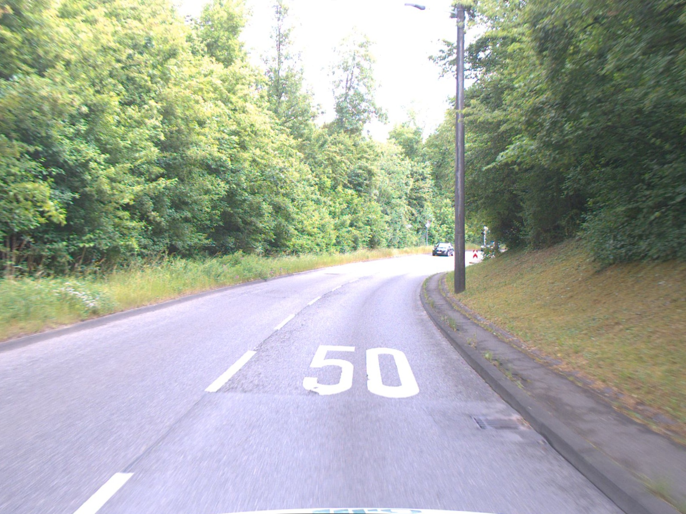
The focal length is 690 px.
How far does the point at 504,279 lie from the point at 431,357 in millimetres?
12280

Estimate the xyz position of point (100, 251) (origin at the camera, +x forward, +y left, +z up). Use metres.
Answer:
(18.15, 6.41, 0.14)

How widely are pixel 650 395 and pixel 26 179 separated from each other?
473 inches

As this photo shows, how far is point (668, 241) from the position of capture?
13.0 m

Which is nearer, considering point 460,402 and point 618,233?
point 460,402

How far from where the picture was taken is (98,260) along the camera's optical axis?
17741 mm

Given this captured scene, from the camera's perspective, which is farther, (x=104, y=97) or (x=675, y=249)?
(x=104, y=97)

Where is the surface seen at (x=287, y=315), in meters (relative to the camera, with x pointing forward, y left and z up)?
(16.92, 1.37, -1.37)

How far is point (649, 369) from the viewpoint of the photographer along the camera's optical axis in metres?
7.48

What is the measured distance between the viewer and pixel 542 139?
40.4 ft

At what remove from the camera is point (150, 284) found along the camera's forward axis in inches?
738

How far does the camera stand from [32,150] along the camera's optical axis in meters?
13.2

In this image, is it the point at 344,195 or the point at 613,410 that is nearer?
the point at 613,410

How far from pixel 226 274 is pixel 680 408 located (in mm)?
19031

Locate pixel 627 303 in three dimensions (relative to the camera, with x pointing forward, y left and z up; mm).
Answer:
(11573, -4718, -741)

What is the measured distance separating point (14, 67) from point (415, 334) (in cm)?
878

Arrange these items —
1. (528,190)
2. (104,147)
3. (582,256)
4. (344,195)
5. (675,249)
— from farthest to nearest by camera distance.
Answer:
1. (344,195)
2. (528,190)
3. (582,256)
4. (104,147)
5. (675,249)

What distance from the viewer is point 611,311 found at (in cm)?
1158

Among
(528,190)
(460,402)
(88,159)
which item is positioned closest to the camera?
(460,402)

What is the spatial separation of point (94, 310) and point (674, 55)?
10386 millimetres

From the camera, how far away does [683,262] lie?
12212mm

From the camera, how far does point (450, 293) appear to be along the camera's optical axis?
24915 millimetres

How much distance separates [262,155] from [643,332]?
26600 mm
